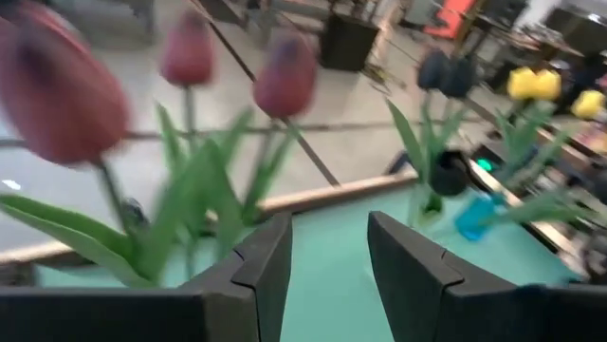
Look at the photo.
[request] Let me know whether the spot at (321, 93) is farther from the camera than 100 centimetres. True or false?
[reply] true
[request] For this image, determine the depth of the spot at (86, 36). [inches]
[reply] It's 97.0 inches away.
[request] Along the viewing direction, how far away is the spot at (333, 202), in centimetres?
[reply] I'd say 57.2 centimetres.
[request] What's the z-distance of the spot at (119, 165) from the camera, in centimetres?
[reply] 160.3 centimetres from the camera.
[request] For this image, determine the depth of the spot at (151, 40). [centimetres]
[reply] Roughly 277.2 centimetres.
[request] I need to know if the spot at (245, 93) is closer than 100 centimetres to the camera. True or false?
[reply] false
